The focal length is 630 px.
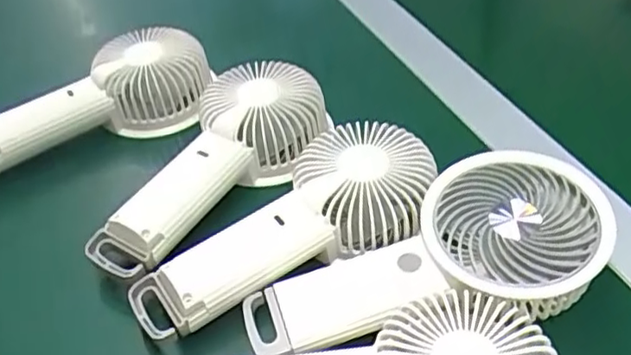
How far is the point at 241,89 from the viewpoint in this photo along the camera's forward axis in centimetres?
41.4

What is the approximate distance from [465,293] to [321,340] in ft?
0.231

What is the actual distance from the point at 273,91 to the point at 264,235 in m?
0.118

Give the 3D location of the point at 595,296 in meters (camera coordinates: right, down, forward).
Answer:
(0.138, 0.059, 0.313)

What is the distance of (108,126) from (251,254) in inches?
6.55

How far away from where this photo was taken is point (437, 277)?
30.7 cm

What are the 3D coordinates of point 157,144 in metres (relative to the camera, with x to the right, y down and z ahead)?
(-0.112, -0.024, 0.451)

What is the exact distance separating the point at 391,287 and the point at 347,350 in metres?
0.038

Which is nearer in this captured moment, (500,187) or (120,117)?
(500,187)

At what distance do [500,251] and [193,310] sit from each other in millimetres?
153

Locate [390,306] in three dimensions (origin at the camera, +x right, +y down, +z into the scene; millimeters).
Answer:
(36, 61, 301)

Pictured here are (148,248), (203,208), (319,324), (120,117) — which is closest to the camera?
(319,324)

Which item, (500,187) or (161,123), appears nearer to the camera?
(500,187)

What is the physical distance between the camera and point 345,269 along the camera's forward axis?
327mm

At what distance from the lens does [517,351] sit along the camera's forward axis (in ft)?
0.880

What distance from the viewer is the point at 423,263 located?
313 millimetres

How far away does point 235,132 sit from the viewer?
1.353ft

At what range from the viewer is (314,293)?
12.67 inches

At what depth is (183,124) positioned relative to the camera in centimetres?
45.3

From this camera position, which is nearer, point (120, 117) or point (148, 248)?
point (148, 248)

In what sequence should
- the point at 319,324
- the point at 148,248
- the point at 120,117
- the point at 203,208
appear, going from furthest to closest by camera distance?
the point at 120,117, the point at 203,208, the point at 148,248, the point at 319,324

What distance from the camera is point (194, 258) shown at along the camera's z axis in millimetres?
334

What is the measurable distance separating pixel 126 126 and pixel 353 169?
17.3cm
